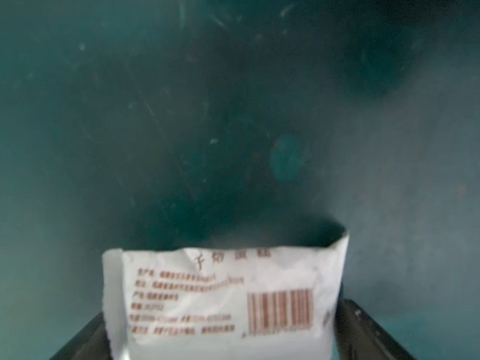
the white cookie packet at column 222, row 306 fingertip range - 1.7 cm
